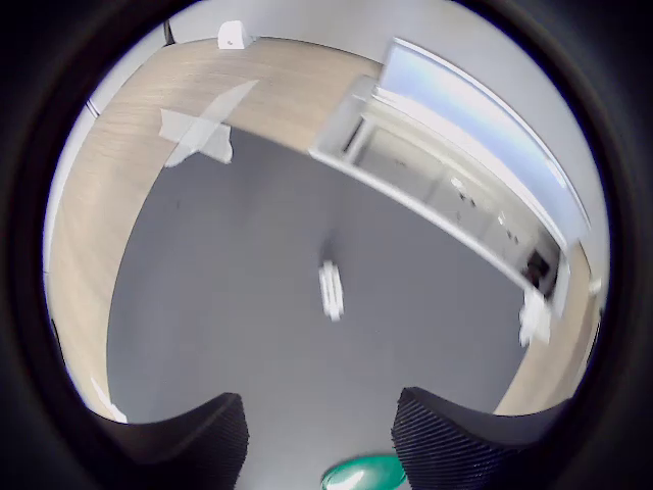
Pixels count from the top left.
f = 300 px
How far does the spot at 310,38 sit from the spot at 316,66?
Options: 75 mm | 25 mm | 43 mm
43 mm
Order the spot at 404,134 and the spot at 361,286 by distance to the camera: which is closest?
Options: the spot at 404,134 | the spot at 361,286
the spot at 361,286
Give an estimate of the distance between the spot at 422,307 and the spot at 291,275.
Options: 200 mm | 46 mm | 96 mm
96 mm
Depth estimate for the spot at 253,350, please.
Options: 184 mm | 762 mm | 375 mm
184 mm
